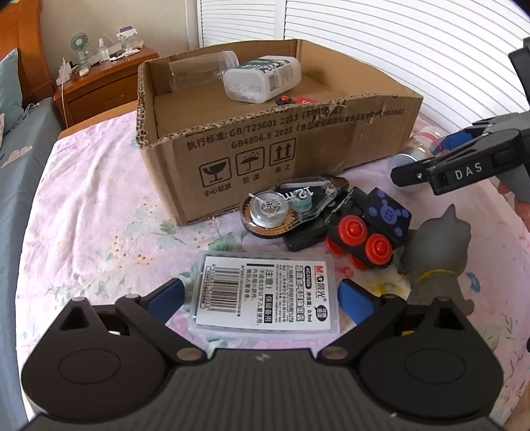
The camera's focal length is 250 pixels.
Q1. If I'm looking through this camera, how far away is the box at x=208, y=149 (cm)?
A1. 14 cm

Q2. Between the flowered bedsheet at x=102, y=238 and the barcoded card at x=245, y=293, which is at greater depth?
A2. The flowered bedsheet

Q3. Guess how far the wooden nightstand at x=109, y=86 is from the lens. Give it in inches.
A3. 29 in

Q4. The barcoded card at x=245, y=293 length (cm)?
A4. 8 cm

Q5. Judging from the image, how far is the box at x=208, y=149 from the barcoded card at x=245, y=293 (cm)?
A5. 9 cm

